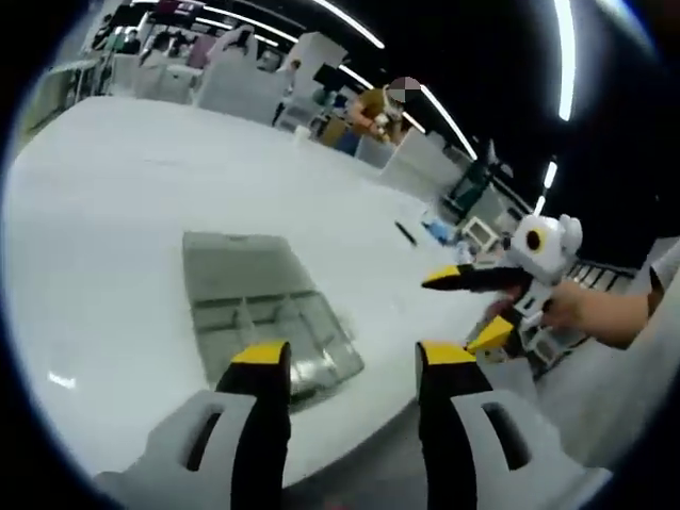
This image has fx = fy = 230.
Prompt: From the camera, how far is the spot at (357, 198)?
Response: Approx. 31.6 inches.

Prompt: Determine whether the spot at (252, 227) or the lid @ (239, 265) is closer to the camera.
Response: The lid @ (239, 265).

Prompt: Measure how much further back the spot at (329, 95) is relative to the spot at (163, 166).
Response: Approx. 113.5 inches.

